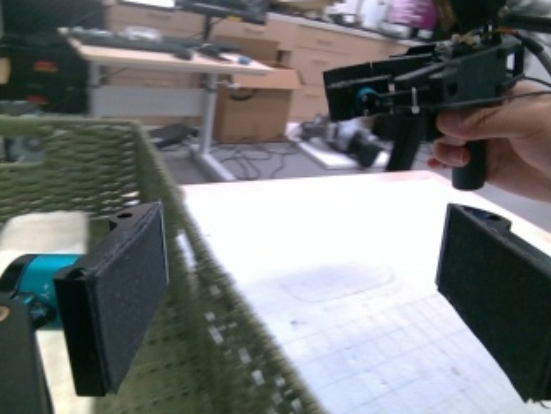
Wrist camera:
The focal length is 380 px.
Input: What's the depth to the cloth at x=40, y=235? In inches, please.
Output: ~13.1 inches.
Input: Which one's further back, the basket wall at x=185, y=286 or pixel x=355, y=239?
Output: Pixel x=355, y=239.
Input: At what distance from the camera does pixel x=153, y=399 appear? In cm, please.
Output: ~25.2 centimetres.
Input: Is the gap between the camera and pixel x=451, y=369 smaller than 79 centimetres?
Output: Yes.
